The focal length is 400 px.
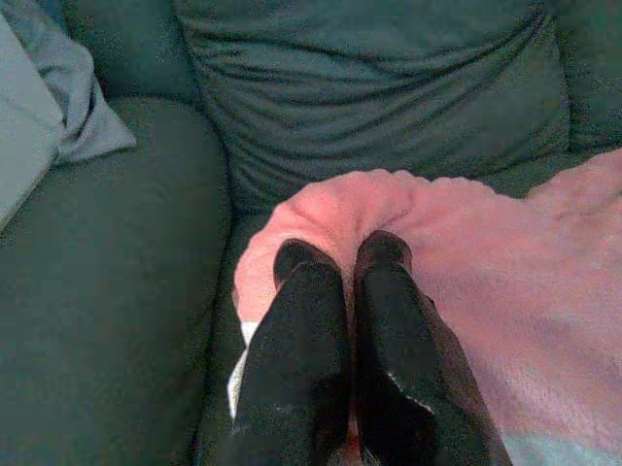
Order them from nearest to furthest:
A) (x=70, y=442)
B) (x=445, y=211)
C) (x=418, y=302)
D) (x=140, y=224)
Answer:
(x=418, y=302) → (x=445, y=211) → (x=70, y=442) → (x=140, y=224)

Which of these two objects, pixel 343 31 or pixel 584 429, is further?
pixel 343 31

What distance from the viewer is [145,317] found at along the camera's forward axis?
30.5cm

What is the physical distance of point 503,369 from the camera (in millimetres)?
88

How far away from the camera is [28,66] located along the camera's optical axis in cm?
39.0

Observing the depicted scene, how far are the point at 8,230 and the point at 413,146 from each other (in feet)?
1.478

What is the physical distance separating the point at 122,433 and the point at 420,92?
473mm

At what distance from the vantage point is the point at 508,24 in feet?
1.663

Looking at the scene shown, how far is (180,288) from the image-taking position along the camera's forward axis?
1.167 feet

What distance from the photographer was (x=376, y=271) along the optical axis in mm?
77

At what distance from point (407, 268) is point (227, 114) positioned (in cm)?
49.7

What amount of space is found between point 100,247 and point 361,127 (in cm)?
33.2

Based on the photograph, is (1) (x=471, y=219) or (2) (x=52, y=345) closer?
(1) (x=471, y=219)

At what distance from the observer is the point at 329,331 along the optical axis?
62 millimetres

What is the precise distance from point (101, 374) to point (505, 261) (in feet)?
0.842

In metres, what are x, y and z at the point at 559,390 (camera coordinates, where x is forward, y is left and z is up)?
(0.084, -0.053, -0.034)

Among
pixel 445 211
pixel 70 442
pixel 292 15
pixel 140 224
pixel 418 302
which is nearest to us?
pixel 418 302

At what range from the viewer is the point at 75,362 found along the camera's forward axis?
0.255 m

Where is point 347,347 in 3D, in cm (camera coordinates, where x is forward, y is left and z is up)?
(6.2, -0.5, -1.8)

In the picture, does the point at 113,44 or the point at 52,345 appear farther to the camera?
the point at 113,44

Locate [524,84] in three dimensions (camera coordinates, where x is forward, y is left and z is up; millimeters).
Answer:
(538, -288, 202)

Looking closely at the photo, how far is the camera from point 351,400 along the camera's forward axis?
0.066m

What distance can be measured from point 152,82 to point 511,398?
0.599 m
